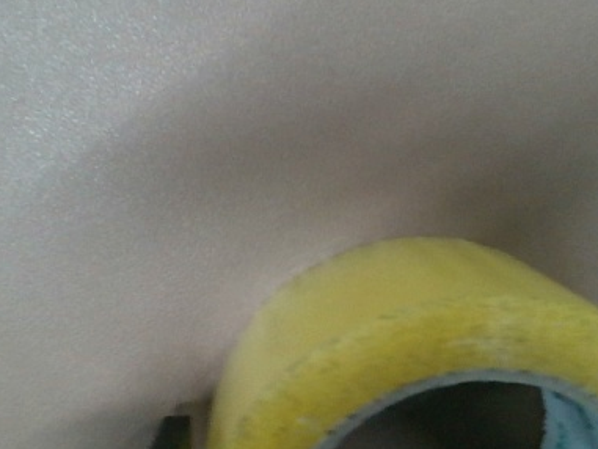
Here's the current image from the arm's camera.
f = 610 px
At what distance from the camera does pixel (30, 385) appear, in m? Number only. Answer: 0.156
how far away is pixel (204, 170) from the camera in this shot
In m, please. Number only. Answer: 0.148
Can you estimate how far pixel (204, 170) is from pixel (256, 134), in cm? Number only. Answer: 1.5
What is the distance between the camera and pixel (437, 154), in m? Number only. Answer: 0.149
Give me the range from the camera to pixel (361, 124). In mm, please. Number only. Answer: 147
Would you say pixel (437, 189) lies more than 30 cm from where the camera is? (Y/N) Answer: N
